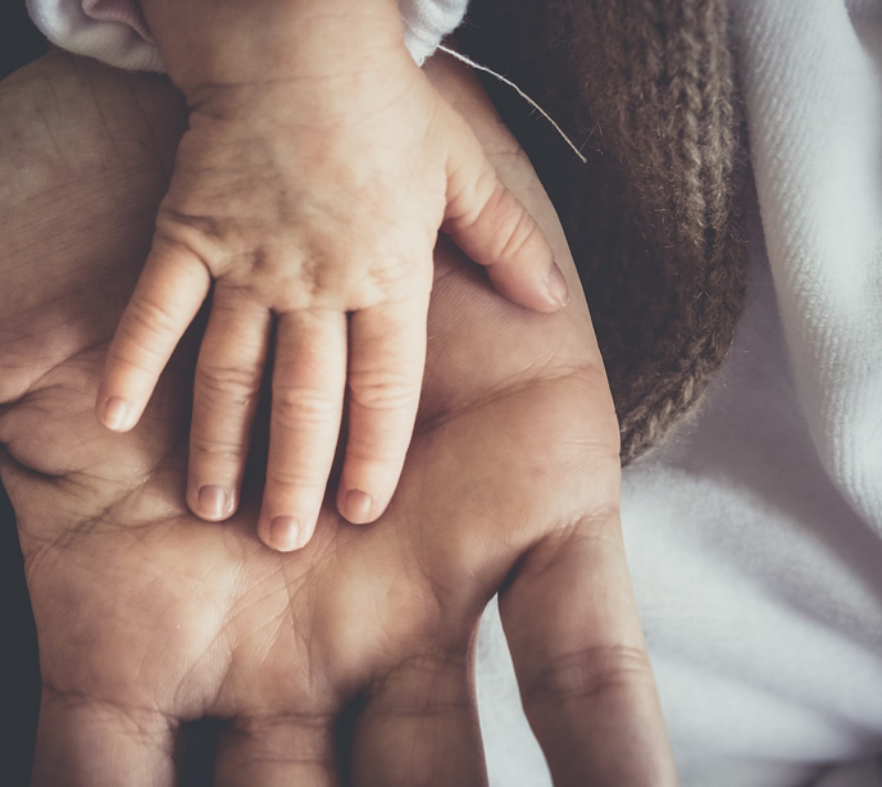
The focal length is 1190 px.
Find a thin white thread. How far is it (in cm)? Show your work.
Position in the image: (518, 91)
Edge pixels: (439, 45), (587, 159)
Apparent span = √((587 - 439)² + (159 - 45)²) = 187 px
Real span ≈ 2.6 cm
Distance from the camera = focal length × real span / apparent span = 1190 × 2.6 / 187 = 16.5 cm
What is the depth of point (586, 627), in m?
0.139
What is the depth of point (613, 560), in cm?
14.5
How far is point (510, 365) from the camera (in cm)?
15.7
